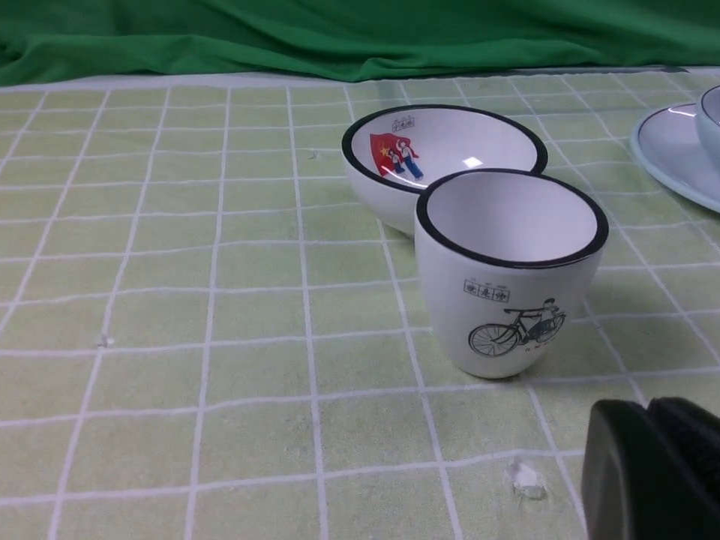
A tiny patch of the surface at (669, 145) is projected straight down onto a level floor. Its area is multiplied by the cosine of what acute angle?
~17 deg
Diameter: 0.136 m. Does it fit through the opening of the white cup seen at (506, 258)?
No
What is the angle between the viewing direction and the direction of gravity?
~53 deg
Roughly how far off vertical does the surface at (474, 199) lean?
~25 deg
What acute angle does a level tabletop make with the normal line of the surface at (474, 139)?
~24 deg
